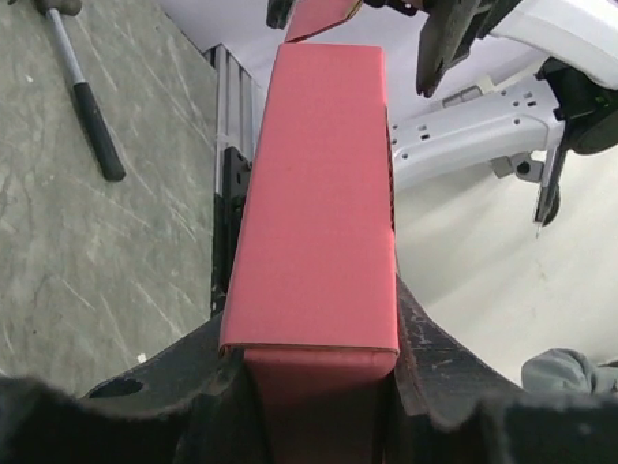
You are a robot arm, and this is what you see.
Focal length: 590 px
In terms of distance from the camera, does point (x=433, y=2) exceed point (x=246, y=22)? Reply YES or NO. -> NO
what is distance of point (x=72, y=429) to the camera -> Approximately 4.2cm.
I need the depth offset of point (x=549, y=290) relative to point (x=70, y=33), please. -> 135.1cm more distance.
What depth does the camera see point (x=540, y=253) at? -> Around 166.0cm.
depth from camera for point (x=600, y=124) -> 51.1cm.
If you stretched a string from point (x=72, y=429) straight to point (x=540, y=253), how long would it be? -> Roughly 176.0cm.
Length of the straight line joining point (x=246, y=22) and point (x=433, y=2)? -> Just about 56.0cm.
